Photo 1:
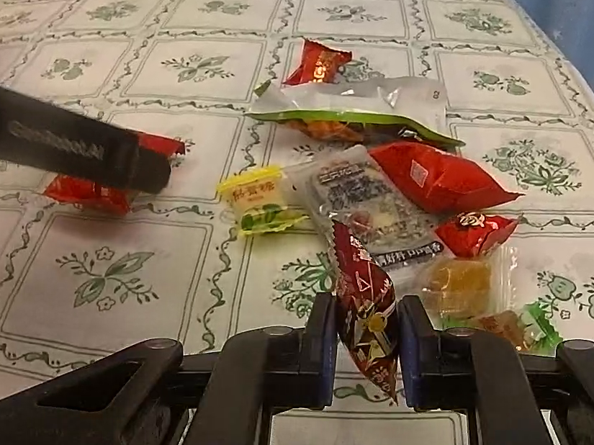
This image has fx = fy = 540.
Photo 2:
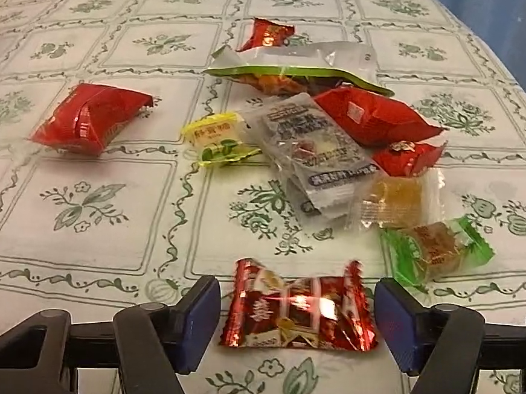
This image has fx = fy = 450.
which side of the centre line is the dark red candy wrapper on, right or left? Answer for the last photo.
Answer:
left
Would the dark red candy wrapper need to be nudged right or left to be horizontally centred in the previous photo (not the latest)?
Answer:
left
